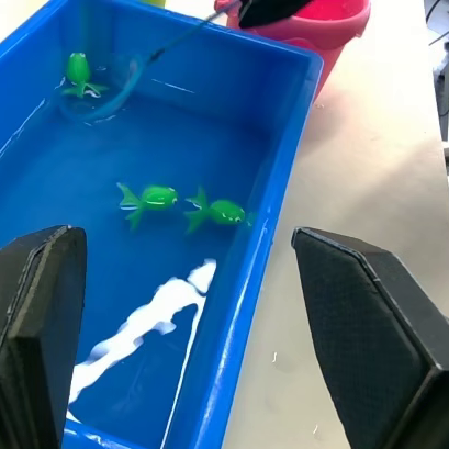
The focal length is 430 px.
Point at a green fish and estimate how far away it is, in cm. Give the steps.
Position in the image: (158, 198)
Opposite edges: (122, 208), (165, 186)
Size in pixels = sqrt((165 - 122)^2 + (208 - 186)^2) = 48 px
Real size: about 2.9 cm
Depth = focal length * real size / size in pixels = 430 * 2.9 / 48 = 26.0 cm
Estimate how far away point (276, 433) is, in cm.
18.9
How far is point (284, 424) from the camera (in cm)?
19.2
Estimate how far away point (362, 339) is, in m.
0.067
